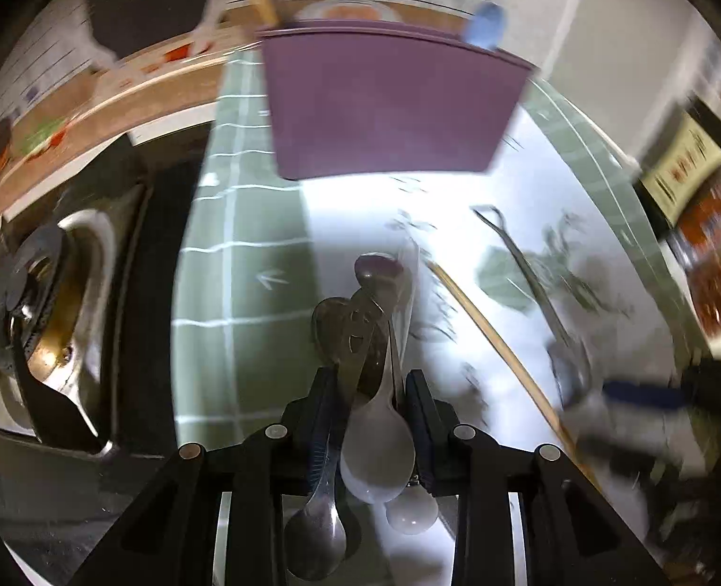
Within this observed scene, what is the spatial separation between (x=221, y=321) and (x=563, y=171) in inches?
13.99

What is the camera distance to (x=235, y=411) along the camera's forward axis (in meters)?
0.114

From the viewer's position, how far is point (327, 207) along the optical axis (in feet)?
0.595

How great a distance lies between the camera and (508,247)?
180 millimetres

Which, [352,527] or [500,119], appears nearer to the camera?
[352,527]

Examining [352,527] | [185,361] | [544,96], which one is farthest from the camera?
[544,96]

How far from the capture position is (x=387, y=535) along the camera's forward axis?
95 millimetres

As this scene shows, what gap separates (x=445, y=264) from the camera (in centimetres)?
16.8

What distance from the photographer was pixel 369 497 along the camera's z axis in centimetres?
8.5

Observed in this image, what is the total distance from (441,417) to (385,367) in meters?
0.044

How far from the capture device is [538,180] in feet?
0.752

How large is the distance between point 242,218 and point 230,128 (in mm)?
121

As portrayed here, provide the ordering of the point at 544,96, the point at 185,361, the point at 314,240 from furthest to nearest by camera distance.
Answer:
the point at 544,96 → the point at 314,240 → the point at 185,361

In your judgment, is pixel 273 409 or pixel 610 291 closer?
pixel 273 409

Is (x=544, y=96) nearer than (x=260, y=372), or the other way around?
(x=260, y=372)

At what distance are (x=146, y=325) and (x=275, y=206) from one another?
0.352 ft

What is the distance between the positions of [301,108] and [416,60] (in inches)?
2.88

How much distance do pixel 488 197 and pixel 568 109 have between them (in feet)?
0.832

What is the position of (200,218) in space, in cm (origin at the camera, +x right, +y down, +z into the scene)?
(-10.3, -4.8, 16.2)

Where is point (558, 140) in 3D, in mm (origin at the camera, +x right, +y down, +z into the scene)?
(247, -194, 265)

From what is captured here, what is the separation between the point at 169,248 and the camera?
15.2cm

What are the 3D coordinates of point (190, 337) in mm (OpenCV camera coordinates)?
(-83, 21, 124)

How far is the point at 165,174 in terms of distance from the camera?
187 millimetres
